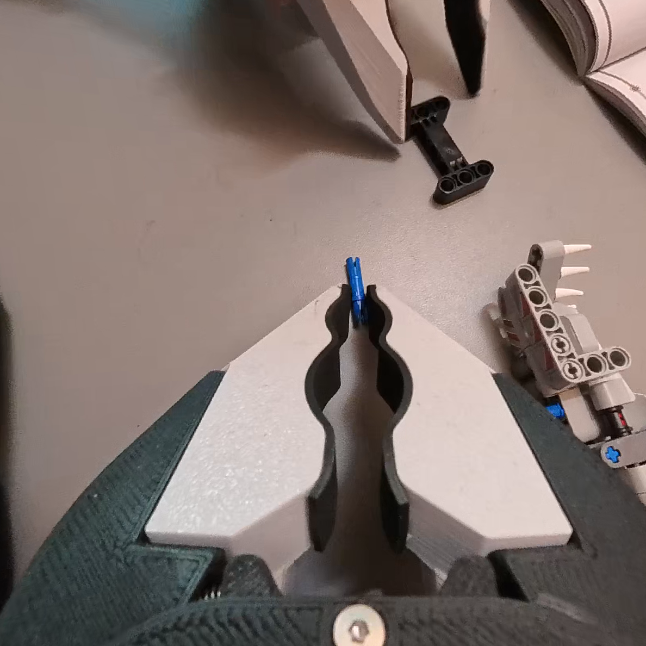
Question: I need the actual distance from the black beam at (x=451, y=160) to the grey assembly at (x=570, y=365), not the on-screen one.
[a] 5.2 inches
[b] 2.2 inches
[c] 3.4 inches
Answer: c

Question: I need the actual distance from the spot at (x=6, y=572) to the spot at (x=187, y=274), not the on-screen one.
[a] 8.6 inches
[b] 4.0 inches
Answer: b

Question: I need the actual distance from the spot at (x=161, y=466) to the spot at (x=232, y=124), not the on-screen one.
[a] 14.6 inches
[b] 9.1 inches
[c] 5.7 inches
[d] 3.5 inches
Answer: c

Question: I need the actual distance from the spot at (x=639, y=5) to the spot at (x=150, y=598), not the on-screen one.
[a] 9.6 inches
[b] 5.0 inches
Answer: a

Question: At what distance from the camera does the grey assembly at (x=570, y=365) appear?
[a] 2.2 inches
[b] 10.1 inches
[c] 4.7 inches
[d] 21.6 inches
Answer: c

